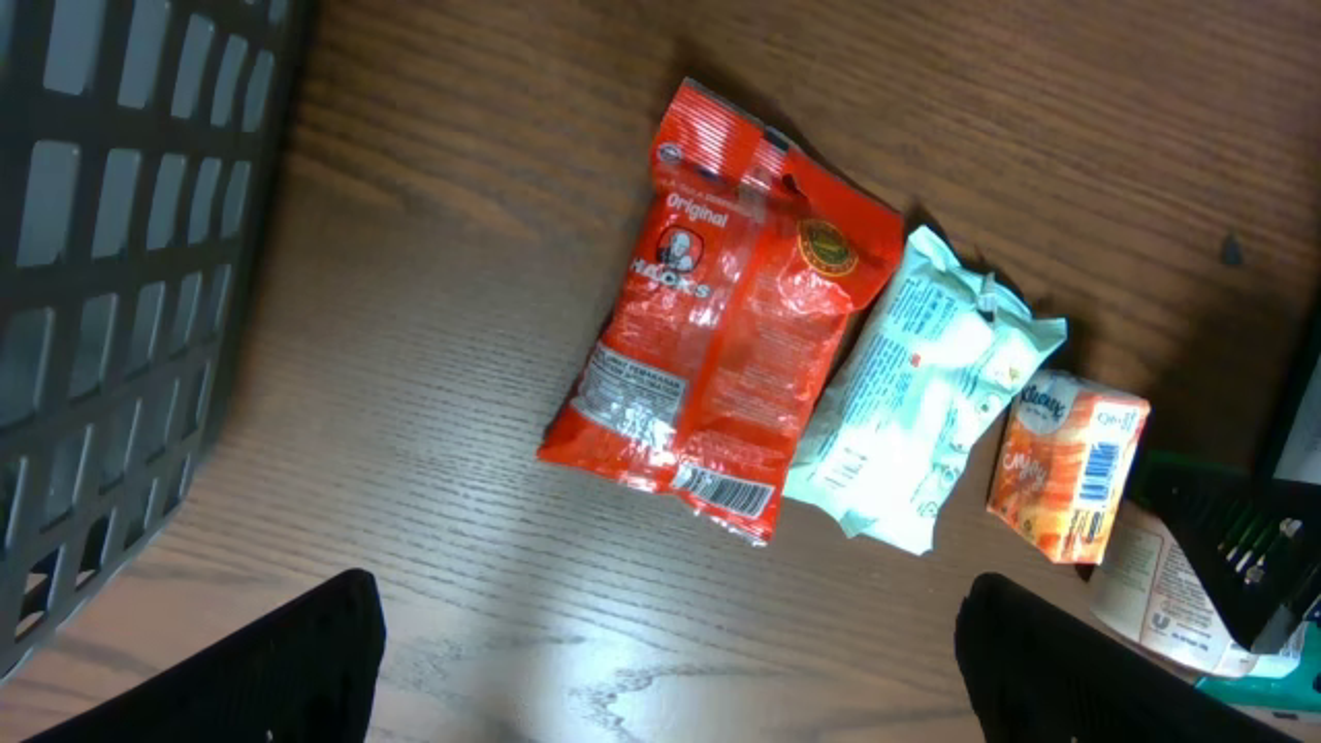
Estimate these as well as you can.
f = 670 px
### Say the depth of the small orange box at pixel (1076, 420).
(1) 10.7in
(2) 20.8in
(1) 10.7in

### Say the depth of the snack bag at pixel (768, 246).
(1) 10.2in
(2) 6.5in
(1) 10.2in

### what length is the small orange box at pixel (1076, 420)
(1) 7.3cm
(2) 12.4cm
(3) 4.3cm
(1) 7.3cm

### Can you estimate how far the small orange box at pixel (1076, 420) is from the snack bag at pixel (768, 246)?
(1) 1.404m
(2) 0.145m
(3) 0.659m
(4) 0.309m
(2) 0.145m

